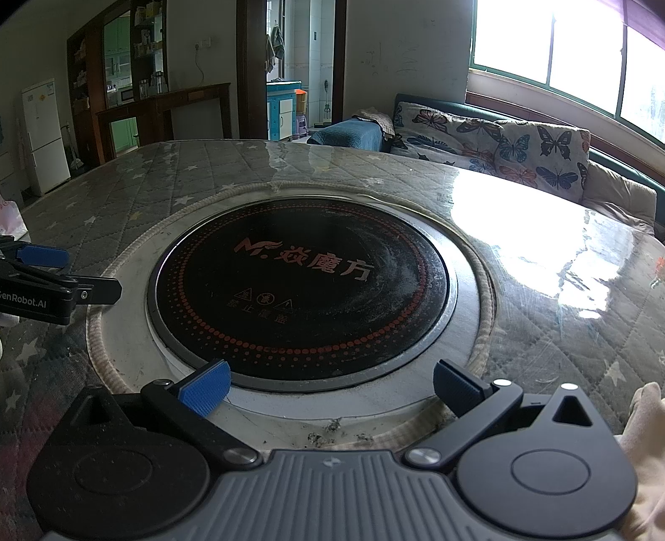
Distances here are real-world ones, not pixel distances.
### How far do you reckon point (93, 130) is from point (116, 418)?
Around 4.679 meters

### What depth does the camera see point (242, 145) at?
Around 0.529 meters

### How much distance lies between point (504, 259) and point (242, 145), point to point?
Around 0.480 meters

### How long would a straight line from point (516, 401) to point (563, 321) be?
Around 0.156 meters

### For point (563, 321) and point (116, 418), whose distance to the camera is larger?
Point (563, 321)

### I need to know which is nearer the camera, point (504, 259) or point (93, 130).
Point (504, 259)

